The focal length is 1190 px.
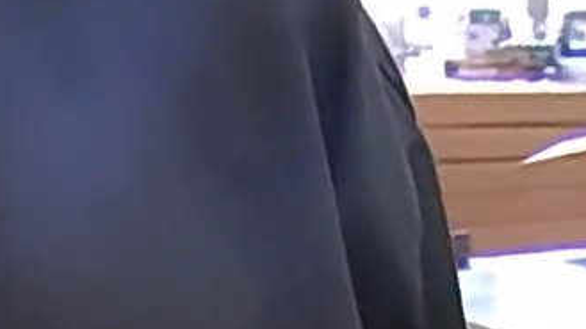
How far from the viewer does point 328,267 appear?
19.5cm

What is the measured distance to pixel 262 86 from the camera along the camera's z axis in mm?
199

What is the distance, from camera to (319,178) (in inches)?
7.86

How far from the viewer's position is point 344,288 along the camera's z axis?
195 mm

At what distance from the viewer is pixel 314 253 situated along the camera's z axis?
194 mm

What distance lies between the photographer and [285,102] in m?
0.201

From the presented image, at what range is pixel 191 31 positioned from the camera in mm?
193

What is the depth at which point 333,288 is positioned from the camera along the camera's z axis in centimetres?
19.4
